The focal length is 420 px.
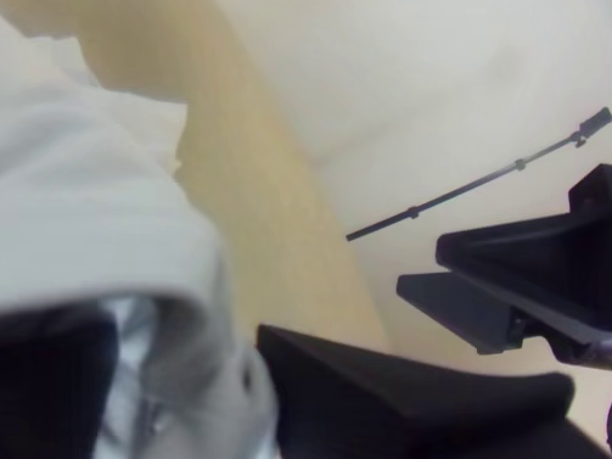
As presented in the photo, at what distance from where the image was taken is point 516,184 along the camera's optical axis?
141.7 cm

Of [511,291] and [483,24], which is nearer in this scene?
[511,291]

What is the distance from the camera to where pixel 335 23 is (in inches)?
52.50

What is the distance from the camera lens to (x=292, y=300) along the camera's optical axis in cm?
30.7

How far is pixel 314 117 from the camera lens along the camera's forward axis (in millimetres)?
1540

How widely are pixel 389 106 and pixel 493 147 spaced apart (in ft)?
1.411

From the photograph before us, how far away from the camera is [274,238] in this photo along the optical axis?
1.040 ft

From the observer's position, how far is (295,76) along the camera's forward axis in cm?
141.6

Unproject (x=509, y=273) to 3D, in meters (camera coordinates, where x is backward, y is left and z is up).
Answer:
(-0.142, -0.076, -0.015)

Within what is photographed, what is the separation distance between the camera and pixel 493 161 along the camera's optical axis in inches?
58.45

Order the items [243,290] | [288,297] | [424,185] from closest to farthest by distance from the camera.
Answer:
[243,290], [288,297], [424,185]

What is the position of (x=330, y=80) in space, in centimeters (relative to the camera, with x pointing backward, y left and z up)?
(-148.4, -11.0, 53.8)

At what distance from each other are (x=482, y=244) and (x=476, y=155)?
4.912ft

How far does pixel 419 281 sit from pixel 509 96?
1.452 metres

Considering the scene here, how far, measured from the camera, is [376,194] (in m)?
1.623

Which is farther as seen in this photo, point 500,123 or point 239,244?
point 500,123

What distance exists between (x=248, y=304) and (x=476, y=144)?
144.7cm

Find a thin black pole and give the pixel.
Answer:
[443, 199]
